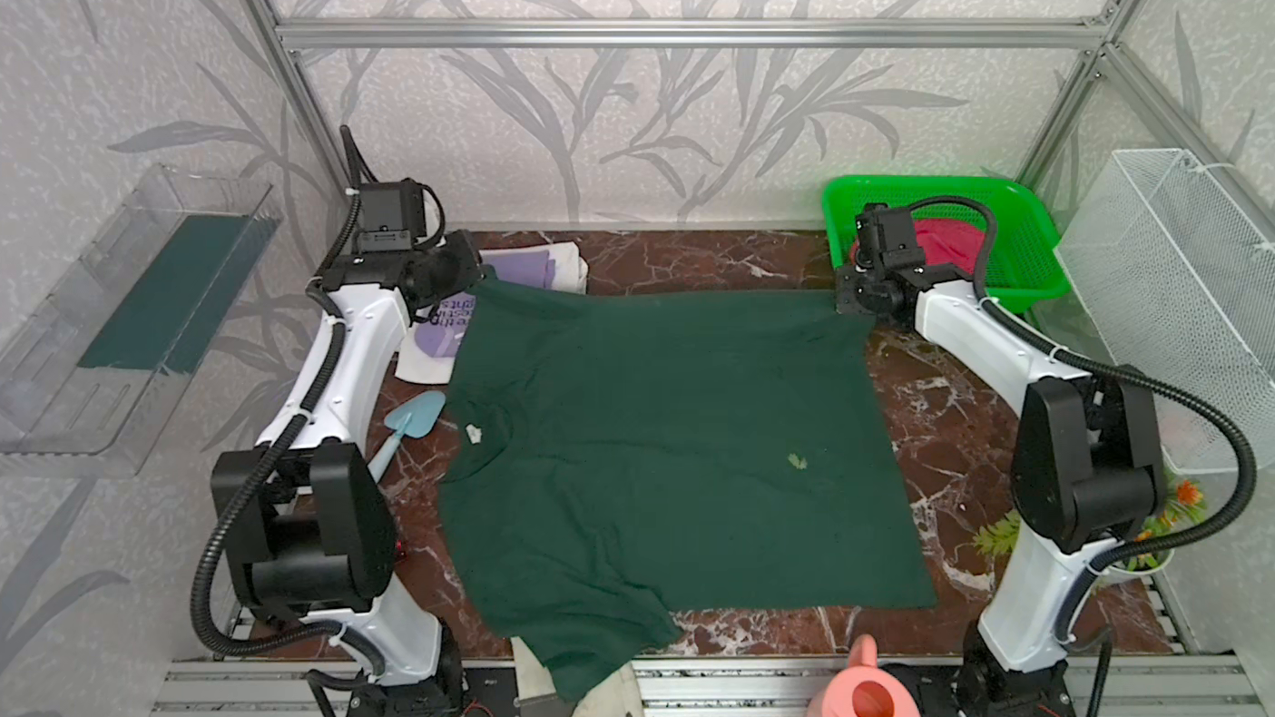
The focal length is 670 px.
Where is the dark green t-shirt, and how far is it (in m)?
(586, 513), 0.891 m
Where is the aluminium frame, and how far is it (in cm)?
(194, 713), 75.9 cm
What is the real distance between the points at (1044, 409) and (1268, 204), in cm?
50.0
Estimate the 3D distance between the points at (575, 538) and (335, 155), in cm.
74.7
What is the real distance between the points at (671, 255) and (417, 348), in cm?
45.7
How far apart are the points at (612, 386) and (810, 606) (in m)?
0.404
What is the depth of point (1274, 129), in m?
0.744
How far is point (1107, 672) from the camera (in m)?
0.738
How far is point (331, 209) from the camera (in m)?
1.177
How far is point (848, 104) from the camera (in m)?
1.097
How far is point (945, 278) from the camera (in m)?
0.697
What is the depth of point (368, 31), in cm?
96.3
